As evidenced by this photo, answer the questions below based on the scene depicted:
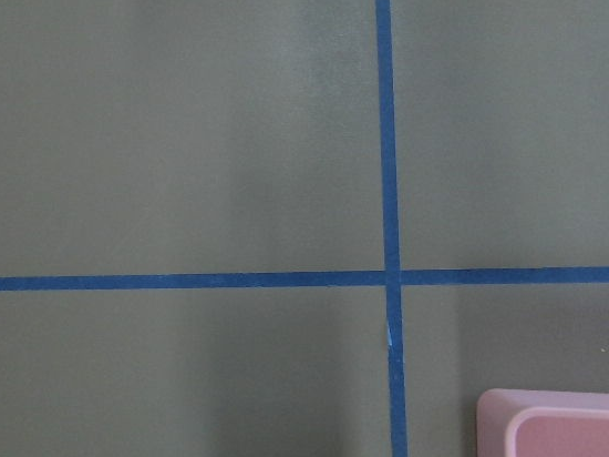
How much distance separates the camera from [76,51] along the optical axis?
0.392 m

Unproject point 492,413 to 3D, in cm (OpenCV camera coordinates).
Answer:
(9.9, 9.7, 27.3)

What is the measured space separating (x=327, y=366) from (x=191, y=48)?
0.252 m

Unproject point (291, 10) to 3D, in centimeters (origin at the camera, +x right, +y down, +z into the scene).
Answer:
(-0.9, -16.1, 37.7)

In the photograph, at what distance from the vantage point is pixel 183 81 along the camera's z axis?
0.379 metres

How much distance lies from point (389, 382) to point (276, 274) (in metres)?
0.103

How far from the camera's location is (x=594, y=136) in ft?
1.123

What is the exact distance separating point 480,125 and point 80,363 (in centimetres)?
32.5

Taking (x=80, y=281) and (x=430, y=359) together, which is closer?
(x=430, y=359)

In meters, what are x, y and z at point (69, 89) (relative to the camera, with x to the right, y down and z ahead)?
(-0.181, -0.107, 0.389)

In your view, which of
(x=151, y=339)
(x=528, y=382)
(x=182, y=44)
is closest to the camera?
(x=528, y=382)

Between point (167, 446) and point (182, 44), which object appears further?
point (182, 44)

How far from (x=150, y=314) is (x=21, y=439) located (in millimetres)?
128

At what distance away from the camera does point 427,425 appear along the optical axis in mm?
331

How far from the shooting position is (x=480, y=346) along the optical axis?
13.14 inches

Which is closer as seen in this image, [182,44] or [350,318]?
[350,318]

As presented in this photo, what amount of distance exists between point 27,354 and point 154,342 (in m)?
0.097

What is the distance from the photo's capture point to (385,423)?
0.334m

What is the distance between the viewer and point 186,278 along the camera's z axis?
36.0 cm

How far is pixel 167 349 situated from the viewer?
0.356 m

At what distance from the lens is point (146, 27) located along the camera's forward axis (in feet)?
1.274

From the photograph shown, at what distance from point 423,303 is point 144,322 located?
0.194 metres

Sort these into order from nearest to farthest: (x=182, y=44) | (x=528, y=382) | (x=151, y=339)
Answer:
1. (x=528, y=382)
2. (x=151, y=339)
3. (x=182, y=44)
